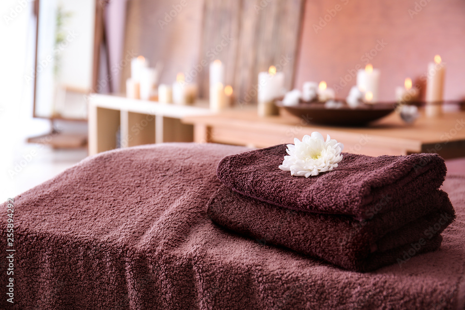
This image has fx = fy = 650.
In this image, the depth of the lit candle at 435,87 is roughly 196.0 cm.
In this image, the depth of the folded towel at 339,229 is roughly 94.3 cm.
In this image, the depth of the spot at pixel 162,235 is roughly 103.2 cm.
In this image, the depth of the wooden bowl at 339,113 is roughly 167.4 cm.
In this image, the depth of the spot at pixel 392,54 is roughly 213.3 cm.
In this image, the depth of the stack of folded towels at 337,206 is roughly 92.8 cm.
